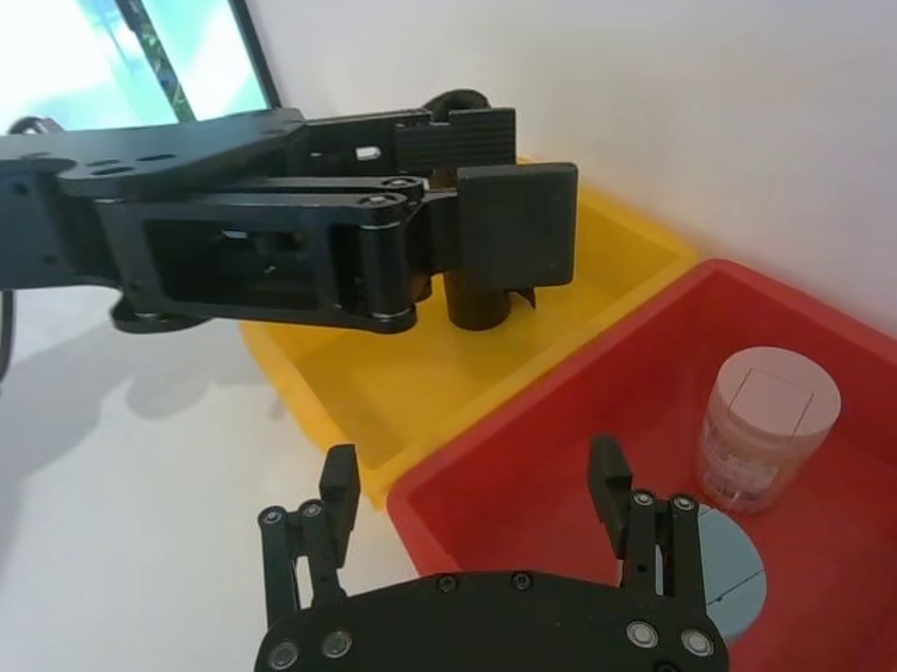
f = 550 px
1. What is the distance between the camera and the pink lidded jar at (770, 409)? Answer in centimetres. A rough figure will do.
24
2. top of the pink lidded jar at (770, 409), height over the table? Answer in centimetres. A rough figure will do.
8
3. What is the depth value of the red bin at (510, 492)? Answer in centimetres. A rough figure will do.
31
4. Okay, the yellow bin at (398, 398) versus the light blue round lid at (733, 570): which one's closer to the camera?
light blue round lid
